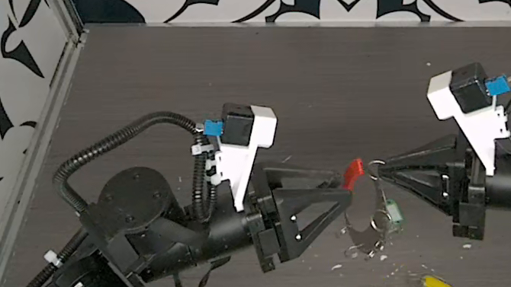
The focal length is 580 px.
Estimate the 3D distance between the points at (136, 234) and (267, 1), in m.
0.830
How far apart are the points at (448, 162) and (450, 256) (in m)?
0.461
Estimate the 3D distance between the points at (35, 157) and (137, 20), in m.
0.357
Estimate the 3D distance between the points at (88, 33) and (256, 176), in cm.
84.2
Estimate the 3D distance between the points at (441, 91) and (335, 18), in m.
0.801
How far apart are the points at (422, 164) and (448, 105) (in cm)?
7.2
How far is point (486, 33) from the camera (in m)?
1.238
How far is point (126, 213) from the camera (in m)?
0.454
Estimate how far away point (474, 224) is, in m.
0.500
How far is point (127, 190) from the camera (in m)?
0.467
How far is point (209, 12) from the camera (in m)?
1.247
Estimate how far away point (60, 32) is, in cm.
124.8
